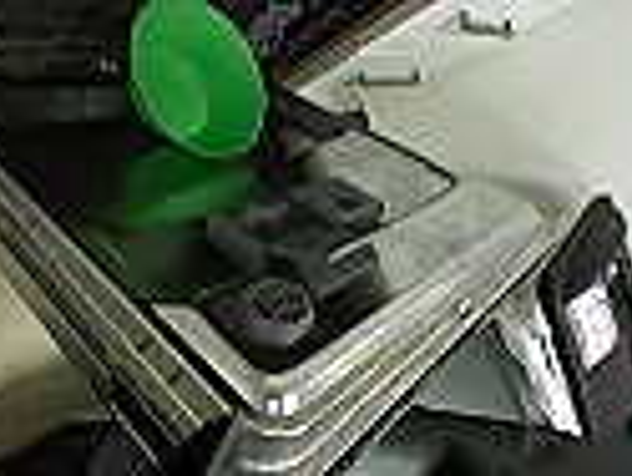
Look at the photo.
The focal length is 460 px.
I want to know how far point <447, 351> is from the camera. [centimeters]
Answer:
Its depth is about 41.9cm.
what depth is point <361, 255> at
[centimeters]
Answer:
About 44.9cm.
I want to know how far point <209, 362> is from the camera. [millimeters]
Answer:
Looks like 301mm.
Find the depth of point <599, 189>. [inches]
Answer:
Somewhere near 40.1in.
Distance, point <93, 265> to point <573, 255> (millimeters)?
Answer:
Roughly 798mm.
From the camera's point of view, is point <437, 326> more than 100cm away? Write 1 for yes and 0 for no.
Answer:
0
